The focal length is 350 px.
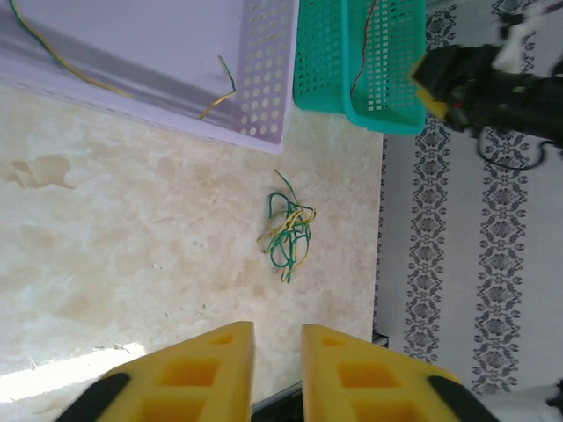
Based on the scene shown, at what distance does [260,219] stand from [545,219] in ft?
1.645

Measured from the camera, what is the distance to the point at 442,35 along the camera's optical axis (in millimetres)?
709

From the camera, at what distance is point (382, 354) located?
7.3cm

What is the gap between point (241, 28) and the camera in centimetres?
40.6

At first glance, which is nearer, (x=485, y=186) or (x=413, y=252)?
(x=485, y=186)

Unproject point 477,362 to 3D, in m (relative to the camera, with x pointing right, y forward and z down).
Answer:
(0.380, 0.645, 0.281)

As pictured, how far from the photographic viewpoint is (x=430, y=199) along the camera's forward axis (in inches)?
28.15

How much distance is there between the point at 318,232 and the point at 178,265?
25.5 centimetres

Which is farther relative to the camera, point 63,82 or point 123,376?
point 63,82

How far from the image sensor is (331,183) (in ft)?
1.873

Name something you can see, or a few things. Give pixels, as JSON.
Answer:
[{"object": "yellow cable", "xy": [69, 67]}]

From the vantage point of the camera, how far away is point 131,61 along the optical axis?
31.5 centimetres

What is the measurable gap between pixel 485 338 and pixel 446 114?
0.450 m

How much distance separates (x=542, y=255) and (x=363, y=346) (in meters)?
0.674

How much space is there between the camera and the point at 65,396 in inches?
11.31

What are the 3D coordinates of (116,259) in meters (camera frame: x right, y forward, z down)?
(-0.145, 0.315, 0.042)

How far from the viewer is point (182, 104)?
1.168ft

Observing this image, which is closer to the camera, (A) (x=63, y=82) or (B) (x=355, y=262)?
(A) (x=63, y=82)
